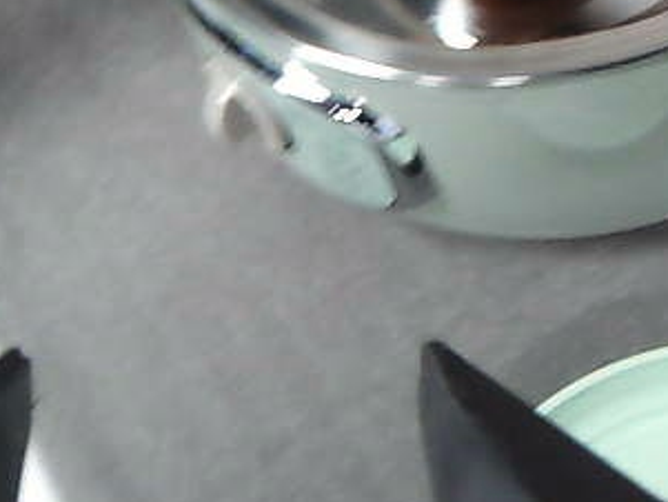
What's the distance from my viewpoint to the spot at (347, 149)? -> approx. 304 mm
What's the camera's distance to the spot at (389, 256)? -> approx. 389 mm
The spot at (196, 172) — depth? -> approx. 420 mm
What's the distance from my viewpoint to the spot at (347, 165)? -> approx. 315 mm
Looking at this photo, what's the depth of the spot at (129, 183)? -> approx. 427 mm
